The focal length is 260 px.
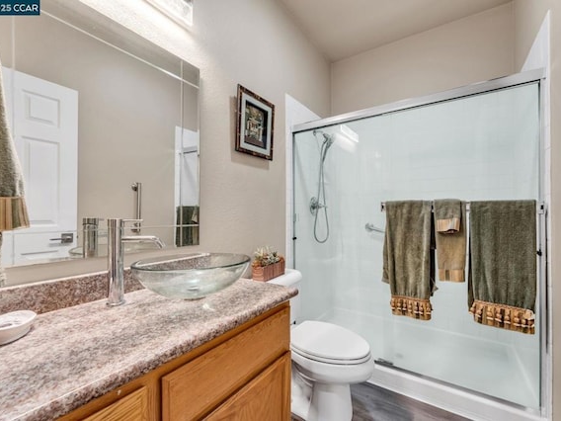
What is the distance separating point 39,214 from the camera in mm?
856

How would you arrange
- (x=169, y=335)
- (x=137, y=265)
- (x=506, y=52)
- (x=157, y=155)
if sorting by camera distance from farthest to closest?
(x=506, y=52), (x=157, y=155), (x=137, y=265), (x=169, y=335)

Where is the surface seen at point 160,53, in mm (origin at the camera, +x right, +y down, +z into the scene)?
(-529, -696, 1178)

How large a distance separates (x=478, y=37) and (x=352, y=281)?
2253mm

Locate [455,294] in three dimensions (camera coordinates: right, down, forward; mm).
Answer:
(1340, 636, 1890)

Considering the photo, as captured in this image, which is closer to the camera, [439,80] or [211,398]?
[211,398]

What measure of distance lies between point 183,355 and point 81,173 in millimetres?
735

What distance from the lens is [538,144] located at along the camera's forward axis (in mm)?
1308

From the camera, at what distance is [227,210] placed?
1516 mm

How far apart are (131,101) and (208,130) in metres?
0.38

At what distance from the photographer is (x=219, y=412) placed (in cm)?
70

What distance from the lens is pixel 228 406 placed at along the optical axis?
0.72 metres

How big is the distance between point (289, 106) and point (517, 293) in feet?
6.17

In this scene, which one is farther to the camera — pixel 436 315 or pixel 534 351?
pixel 436 315

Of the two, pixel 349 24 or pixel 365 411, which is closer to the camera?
pixel 365 411

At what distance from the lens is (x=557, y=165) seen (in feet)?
3.68

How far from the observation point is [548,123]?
121 cm

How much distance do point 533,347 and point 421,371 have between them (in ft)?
2.09

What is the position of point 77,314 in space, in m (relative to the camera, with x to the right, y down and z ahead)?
(-0.61, 0.31, 0.81)

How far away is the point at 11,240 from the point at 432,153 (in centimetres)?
228

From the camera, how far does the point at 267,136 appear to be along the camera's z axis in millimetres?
1801

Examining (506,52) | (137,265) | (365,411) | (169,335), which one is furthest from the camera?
(506,52)

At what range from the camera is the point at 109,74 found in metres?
1.03
